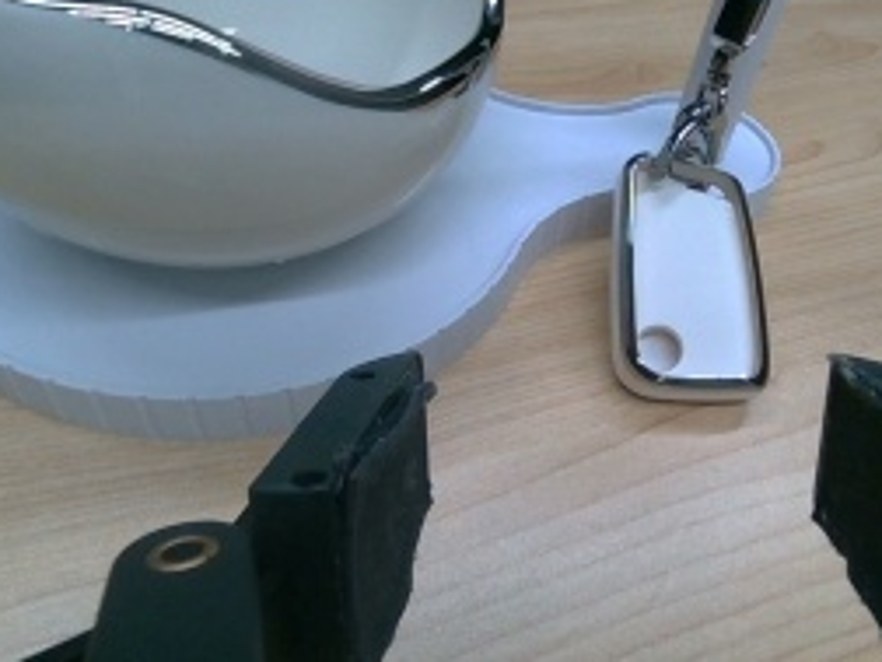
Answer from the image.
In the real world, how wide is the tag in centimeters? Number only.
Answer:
3.9
